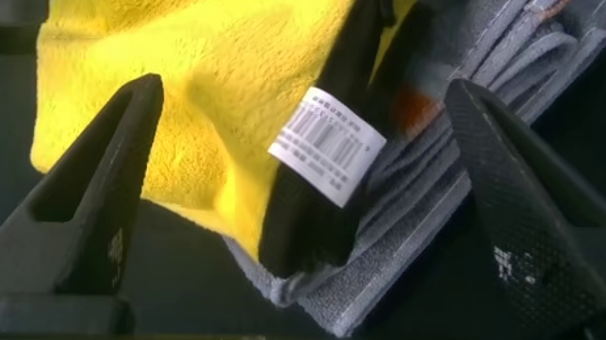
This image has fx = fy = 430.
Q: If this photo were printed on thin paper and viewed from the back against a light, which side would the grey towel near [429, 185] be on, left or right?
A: left
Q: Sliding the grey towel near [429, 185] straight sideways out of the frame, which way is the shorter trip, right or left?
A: right
